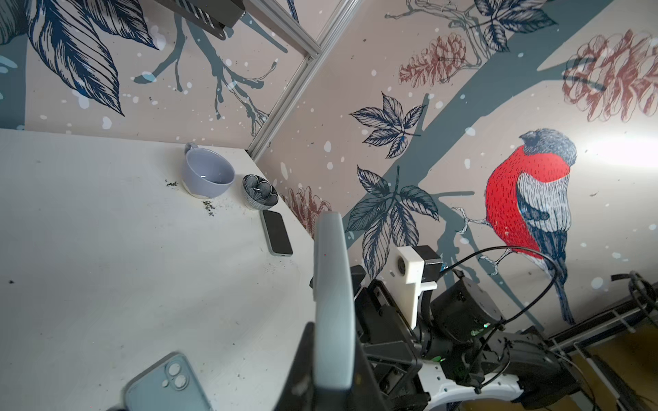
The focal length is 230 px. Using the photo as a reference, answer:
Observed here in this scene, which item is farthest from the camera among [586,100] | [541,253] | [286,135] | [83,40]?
[286,135]

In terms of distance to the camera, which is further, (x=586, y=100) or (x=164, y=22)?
(x=586, y=100)

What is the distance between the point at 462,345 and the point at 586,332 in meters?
0.497

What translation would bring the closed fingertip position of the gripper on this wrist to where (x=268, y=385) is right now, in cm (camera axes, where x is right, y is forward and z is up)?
(-10.3, 31.0, -25.2)

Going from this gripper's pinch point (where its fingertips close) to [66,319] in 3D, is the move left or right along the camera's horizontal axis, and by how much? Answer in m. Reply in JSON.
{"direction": "left", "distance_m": 0.333}

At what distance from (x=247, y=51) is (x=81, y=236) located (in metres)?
0.526

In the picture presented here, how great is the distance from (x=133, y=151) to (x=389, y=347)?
638 mm

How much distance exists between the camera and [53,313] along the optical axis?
292mm

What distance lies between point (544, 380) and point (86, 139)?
95.8cm

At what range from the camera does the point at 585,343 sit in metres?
0.550

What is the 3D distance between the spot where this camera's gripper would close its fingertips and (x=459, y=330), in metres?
0.275

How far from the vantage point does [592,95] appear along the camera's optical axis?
49.2 centimetres

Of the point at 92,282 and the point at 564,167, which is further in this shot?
the point at 564,167

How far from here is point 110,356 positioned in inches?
11.85

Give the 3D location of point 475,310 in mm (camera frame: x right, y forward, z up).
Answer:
(179, 279, -124)

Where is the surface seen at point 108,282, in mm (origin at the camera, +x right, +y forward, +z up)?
(-332, 349, -116)

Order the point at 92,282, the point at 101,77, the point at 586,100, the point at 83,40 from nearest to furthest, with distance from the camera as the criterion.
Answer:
the point at 92,282 → the point at 83,40 → the point at 101,77 → the point at 586,100

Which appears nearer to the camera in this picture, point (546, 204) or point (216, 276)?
point (216, 276)

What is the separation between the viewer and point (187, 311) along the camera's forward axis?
1.294 ft

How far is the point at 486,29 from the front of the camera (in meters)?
0.558

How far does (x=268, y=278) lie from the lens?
0.556 m

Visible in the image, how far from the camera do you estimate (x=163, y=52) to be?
493mm

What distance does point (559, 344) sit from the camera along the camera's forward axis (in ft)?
1.880

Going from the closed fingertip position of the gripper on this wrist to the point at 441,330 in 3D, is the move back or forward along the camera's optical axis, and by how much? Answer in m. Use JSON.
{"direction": "forward", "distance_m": 0.210}

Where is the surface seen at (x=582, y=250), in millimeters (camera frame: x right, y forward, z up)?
(599, 543, -111)

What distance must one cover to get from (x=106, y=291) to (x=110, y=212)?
0.143 m

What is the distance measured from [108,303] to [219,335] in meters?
0.167
